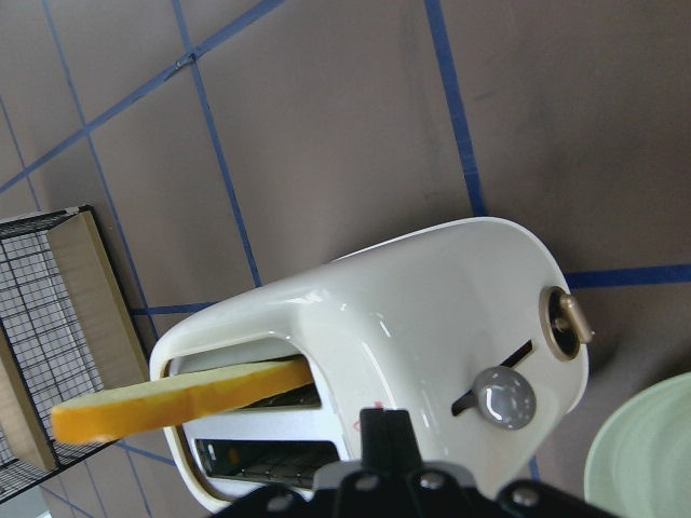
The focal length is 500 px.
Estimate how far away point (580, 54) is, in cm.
26.4
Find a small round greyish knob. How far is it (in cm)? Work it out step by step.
Position in the image: (504, 396)
Opposite edges: (490, 368), (520, 428)
Apparent span = √((520 - 490)² + (428 - 368)²) = 67 px
Actual span ≈ 2.4 cm
Distance from the camera = focal length · actual span / apparent span = 500 · 2.4 / 67 = 17.9 cm
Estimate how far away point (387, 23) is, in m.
0.327
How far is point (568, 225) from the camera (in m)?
0.292
